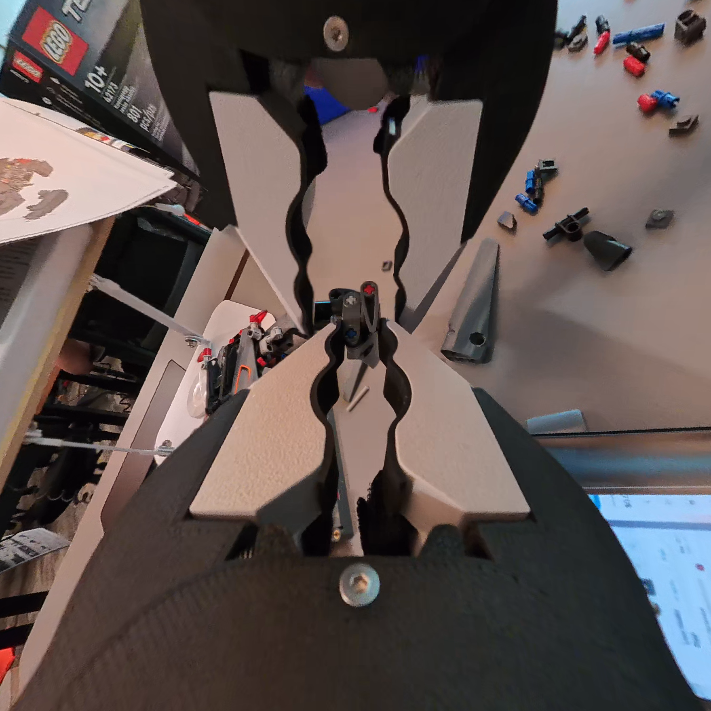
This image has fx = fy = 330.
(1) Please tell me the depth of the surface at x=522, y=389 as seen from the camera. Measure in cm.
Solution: 17.4 cm
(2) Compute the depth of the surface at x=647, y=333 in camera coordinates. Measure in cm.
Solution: 14.7 cm
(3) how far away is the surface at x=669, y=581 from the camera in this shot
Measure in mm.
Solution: 109 mm
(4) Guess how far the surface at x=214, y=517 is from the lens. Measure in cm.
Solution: 6.3 cm
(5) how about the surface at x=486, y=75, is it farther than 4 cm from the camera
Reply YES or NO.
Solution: YES
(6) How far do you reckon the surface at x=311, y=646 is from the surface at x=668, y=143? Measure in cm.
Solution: 25.6 cm
